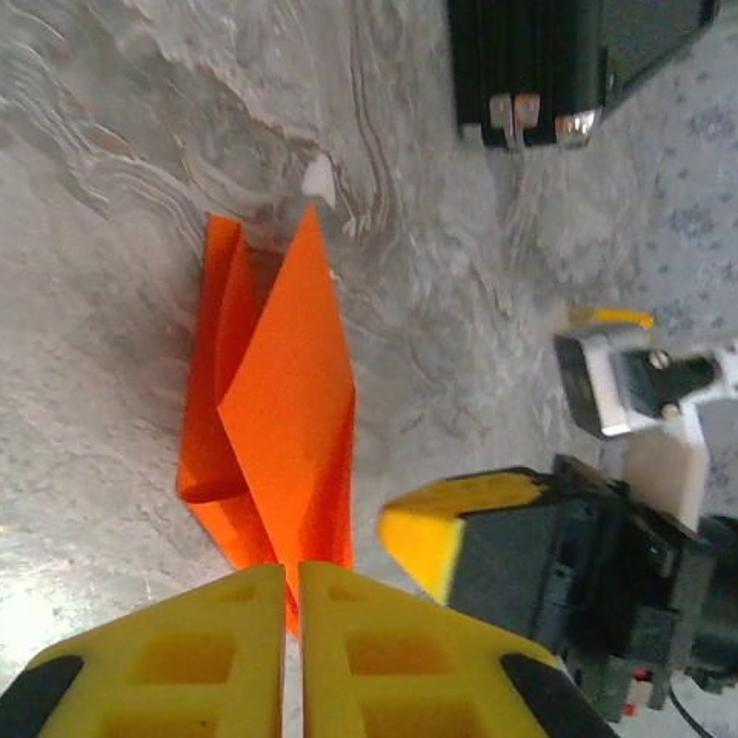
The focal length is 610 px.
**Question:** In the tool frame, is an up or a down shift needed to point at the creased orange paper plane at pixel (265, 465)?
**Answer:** down

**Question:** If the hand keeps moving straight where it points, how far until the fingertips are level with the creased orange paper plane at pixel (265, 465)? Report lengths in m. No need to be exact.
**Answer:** 0.10 m

